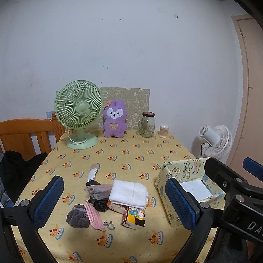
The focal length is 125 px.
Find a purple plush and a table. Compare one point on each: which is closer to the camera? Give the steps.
Purple plush: at (115, 119), depth ≈ 68.8 cm
Table: at (132, 153), depth ≈ 55.7 cm
Comparison: 55.7 < 68.8
Closer: table
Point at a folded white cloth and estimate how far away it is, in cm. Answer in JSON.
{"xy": [129, 193], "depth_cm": 27.2}
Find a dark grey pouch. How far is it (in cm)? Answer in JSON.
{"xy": [77, 217], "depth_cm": 23.7}
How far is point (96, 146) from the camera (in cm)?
62.4
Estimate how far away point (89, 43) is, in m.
0.573
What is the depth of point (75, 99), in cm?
46.0
